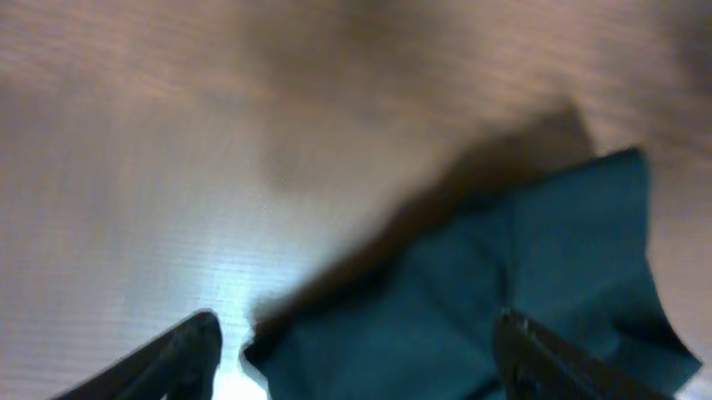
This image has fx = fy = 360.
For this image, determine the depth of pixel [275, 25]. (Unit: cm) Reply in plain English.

The distance between the lens and pixel [275, 25] is 20.4 cm.

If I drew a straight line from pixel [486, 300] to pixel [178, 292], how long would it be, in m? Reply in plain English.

A straight line from pixel [486, 300] to pixel [178, 292] would be 0.172 m long.

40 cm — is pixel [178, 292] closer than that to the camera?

yes

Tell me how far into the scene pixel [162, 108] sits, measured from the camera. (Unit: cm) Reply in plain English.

In this image, the depth of pixel [162, 108] is roughly 19.8 cm.

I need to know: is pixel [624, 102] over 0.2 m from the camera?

yes

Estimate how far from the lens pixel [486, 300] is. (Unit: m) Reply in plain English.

Measured from the camera, pixel [486, 300] is 0.187 m away.

